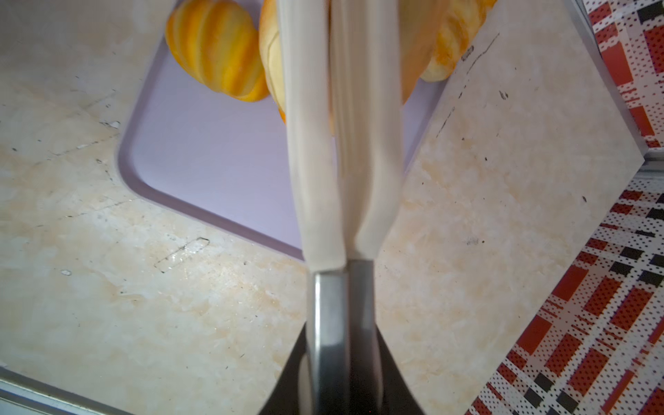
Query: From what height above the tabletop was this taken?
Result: roughly 265 mm
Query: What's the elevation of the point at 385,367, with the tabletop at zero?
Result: roughly 214 mm
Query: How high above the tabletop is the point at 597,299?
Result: roughly 21 mm
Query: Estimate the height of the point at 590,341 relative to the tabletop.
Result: roughly 41 mm
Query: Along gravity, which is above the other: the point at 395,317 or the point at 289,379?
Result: the point at 289,379
